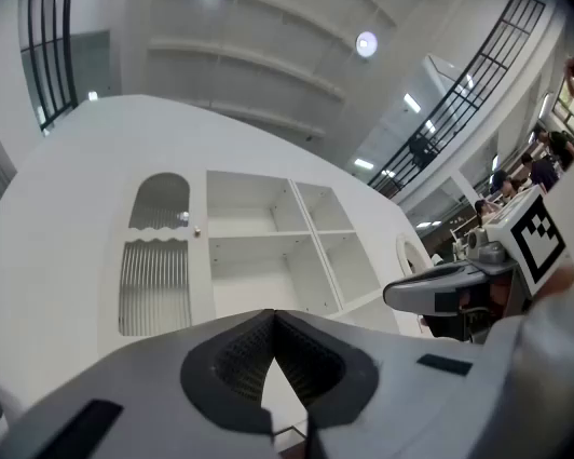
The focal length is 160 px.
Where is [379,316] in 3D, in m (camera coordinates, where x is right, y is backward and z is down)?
(0.447, -0.679, 0.414)

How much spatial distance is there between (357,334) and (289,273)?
73.9cm

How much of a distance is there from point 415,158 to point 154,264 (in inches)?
200.05

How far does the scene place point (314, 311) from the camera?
2.044ft

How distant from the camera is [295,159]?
1.462 m

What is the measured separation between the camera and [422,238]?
5088 millimetres

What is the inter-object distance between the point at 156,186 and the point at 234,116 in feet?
14.935

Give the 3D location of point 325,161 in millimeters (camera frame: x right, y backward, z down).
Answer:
(441, -1756, -767)

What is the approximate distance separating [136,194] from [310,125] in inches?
219.43

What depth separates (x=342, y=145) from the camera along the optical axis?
5.067m

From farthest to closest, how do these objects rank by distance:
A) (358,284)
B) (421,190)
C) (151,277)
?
1. (421,190)
2. (358,284)
3. (151,277)

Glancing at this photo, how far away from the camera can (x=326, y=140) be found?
5308 millimetres

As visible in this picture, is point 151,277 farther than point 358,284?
No

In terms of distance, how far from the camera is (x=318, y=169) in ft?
5.132

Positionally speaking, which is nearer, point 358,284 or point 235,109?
point 358,284

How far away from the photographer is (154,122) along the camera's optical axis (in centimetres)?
97.3

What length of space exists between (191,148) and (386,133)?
5.955 m

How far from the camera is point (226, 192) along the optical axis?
2.415ft

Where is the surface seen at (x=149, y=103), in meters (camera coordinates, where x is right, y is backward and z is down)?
(-1.436, -1.120, -1.375)

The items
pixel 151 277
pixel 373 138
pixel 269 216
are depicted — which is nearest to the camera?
pixel 151 277

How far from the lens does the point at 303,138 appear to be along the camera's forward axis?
5.062 meters

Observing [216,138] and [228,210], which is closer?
[228,210]

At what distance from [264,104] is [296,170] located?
389.1 cm
